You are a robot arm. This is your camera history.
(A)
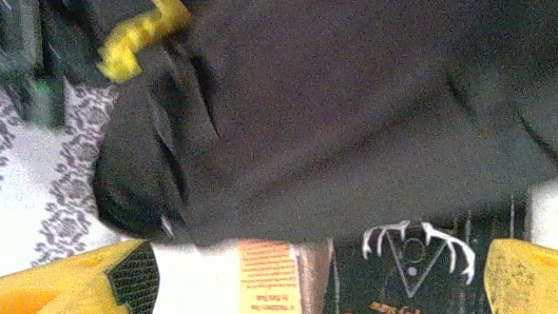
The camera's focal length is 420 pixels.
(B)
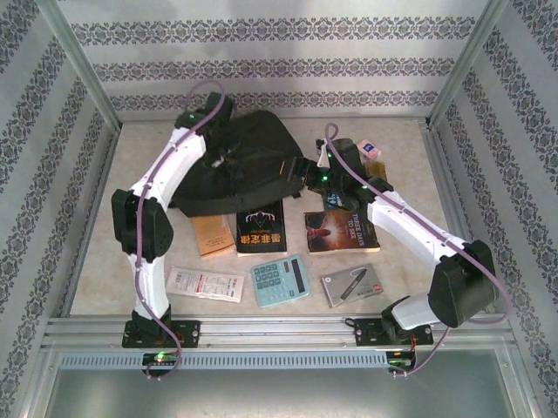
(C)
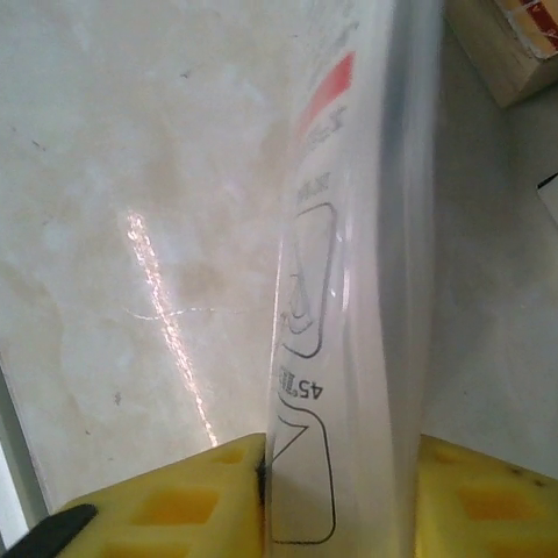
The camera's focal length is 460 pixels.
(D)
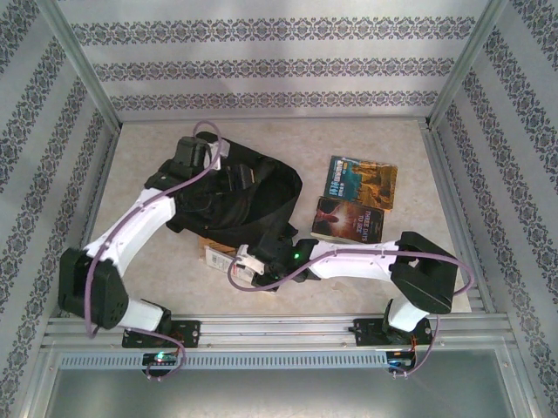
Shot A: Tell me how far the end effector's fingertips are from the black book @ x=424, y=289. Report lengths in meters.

Roughly 0.221 m

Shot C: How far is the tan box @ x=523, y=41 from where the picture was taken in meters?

Roughly 0.112 m

